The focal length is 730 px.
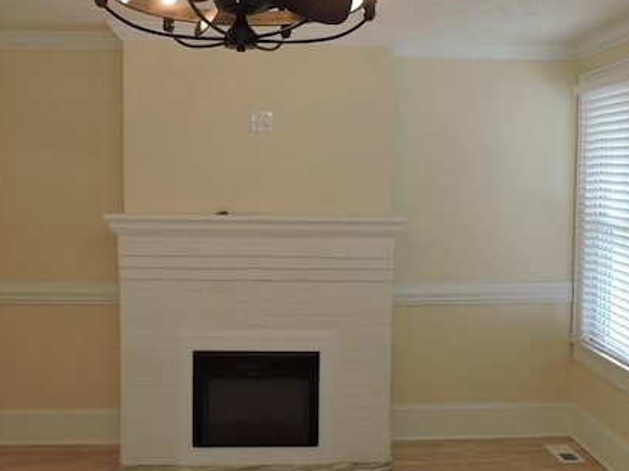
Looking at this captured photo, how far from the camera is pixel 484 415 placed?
179 inches

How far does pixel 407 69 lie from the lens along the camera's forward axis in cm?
440

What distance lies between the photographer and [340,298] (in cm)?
408

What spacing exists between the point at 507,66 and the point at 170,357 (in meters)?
2.64

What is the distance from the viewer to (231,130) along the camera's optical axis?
161 inches

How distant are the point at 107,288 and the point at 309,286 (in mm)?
1262

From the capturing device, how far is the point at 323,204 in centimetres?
413

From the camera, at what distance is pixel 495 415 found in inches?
179

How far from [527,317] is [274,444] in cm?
175

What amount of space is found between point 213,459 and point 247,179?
61.9 inches

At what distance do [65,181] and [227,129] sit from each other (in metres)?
1.07

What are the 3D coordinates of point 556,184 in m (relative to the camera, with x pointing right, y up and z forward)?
(1.51, 0.32, 4.48)

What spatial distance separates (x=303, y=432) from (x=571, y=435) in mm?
1731

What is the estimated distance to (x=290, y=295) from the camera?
4062 mm

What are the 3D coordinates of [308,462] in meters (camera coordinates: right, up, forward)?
(-0.03, -1.27, 4.09)

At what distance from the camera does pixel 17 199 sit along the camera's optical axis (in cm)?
436

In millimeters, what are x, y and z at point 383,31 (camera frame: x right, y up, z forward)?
(378, 1120, 3947)

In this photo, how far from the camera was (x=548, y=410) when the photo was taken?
4568 millimetres
